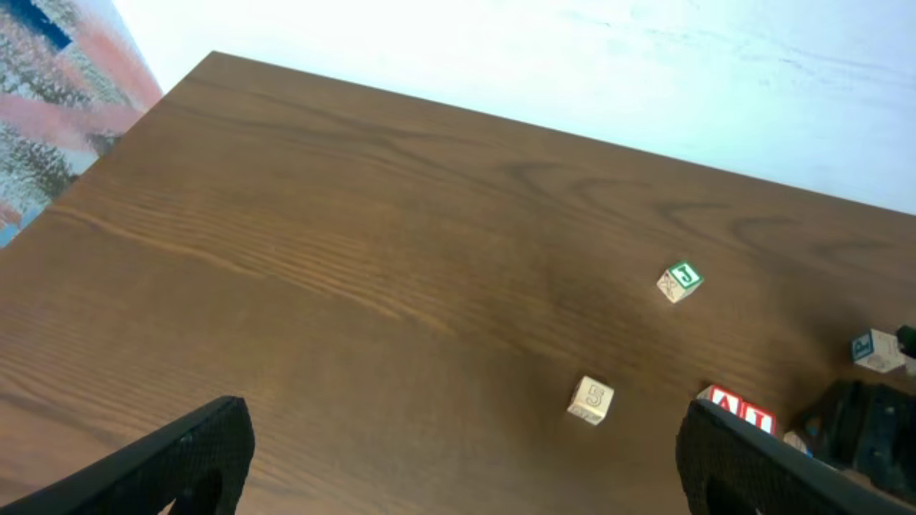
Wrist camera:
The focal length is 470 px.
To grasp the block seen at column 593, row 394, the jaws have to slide right.
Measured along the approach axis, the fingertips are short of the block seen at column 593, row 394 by 25.8 cm.
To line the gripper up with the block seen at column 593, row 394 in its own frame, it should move 12.2 cm to the right and 22.9 cm down.
